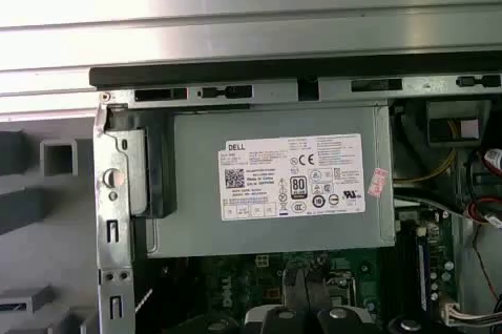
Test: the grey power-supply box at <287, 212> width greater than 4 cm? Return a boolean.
True
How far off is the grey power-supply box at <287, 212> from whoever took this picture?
0.223 m.
